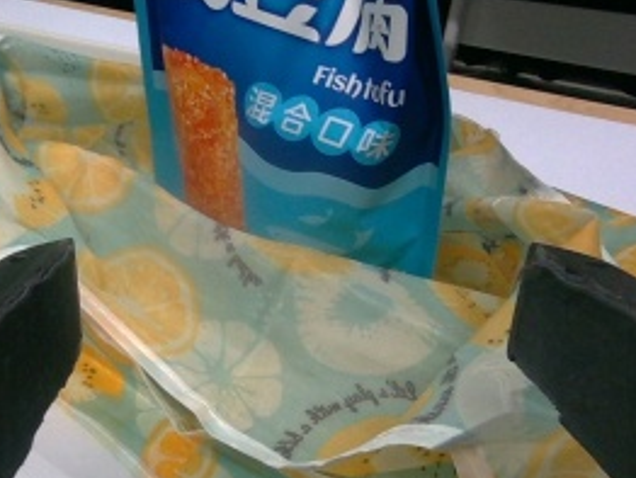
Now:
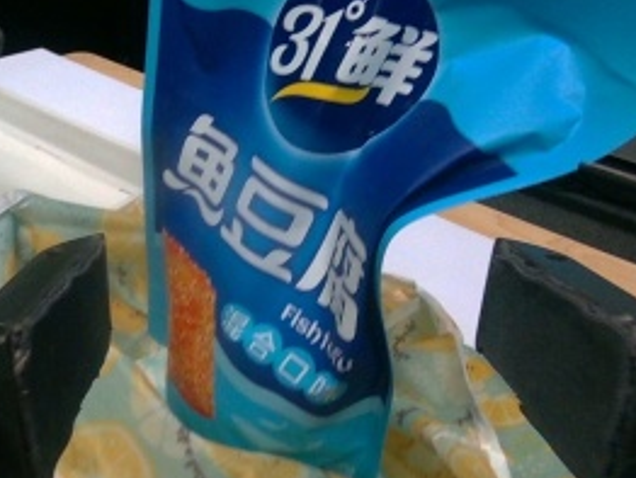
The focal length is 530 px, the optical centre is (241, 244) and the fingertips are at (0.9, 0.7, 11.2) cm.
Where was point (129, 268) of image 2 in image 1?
[128, 135]
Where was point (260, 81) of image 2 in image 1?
out of view
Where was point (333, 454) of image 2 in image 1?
[386, 251]
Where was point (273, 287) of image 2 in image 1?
[300, 49]
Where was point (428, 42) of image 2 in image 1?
out of view
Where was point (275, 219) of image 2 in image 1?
out of view
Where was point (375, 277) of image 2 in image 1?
out of view
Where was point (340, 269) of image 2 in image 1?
out of view
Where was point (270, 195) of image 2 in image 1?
out of view
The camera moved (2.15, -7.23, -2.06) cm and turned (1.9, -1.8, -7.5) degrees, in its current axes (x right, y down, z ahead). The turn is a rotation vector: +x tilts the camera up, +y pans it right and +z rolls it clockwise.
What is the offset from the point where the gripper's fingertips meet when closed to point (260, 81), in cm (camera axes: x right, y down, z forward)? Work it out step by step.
Same point in image 1: out of view, so can't triangulate
Estimated depth ≈ 18.6 cm
Right of the camera = (x − centre x) × depth / focal length = (260 − 241) × 18.6 / 530 = 0.7 cm
Down from the camera = (y − centre y) × depth / focal length = (81 − 244) × 18.6 / 530 = -5.7 cm
Offset = (right, down, depth) − fingertips = (0.7, -5.7, 18.6) − (0.9, 0.7, 11.2) = (-0.2, -6.4, 7.4) cm
Would the fingertips close on that exact spot? no
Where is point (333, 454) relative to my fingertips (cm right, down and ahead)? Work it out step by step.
Same point in image 1: (386, 251)
Lens distortion: small
With the camera's turn undone = (386, 251) rotated by (-1.9, 1.8, 7.5) degrees = (401, 289)
Shift in y = 289 − 454 = -165 px
Pixels from centre = 289 − 244 = 45 px
Depth = (focal length × move down − pixels from centre × move ahead) / shift = (530 × (-7.23) − 45 × (-2.06)) / (-165) = (-3831.9 − (-92.7)) / (-165) = -3739.2 / (-165) = 22.7 cm
Right of the camera = (x − centre x) × depth / focal length = (333 − 241) × 22.7 / 530 = 3.9 cm
Down from the camera = (y − centre y) × depth / focal length = (454 − 244) × 22.7 / 530 = 9.0 cm
Offset = (right, down, depth) − fingertips = (3.9, 9.0, 22.7) − (0.9, 0.7, 11.2) = (3.0, 8.3, 11.5) cm
Would the fingertips close on that exact spot? no
